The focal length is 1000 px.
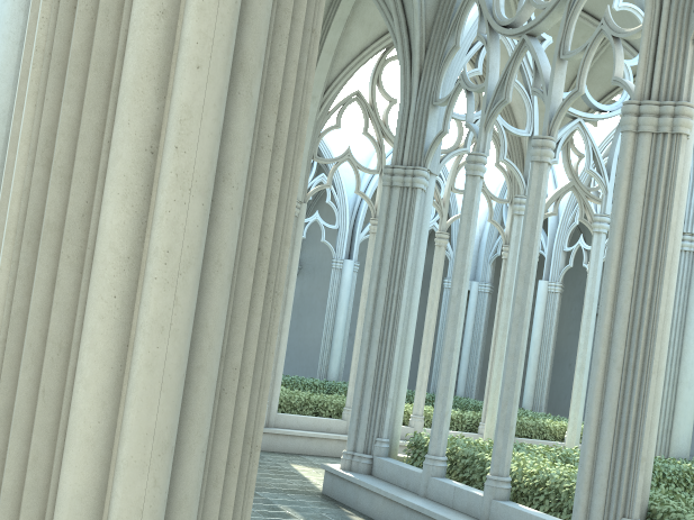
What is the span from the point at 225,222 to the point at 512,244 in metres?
10.7

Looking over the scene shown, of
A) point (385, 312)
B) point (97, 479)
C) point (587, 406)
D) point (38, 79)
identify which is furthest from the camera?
point (385, 312)

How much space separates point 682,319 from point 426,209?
427 centimetres

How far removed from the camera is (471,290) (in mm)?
26853

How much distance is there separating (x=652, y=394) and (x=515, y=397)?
1930mm

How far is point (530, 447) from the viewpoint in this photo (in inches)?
457

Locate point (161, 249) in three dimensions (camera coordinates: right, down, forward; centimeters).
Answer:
(-42, -2, 228)

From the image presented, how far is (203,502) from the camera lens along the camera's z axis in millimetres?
2447

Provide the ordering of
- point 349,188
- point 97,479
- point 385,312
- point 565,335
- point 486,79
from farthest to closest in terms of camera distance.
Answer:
point 565,335
point 349,188
point 385,312
point 486,79
point 97,479

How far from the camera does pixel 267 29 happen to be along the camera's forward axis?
2507 millimetres

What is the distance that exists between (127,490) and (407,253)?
9763 millimetres

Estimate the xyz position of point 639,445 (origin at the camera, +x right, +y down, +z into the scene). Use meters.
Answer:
(2.25, 1.43, 7.49)

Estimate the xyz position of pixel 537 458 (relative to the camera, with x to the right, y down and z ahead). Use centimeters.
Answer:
(195, 204, 1006)

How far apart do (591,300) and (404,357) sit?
2915mm

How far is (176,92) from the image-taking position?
91.5 inches

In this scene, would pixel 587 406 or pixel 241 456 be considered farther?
pixel 587 406

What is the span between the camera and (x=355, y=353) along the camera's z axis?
1692cm

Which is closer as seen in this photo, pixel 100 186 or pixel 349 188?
pixel 100 186

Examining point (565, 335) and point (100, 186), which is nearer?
point (100, 186)

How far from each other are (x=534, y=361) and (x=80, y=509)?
866 inches

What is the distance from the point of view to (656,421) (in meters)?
7.80

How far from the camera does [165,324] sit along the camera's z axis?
7.44 ft

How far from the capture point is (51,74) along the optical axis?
8.02 ft
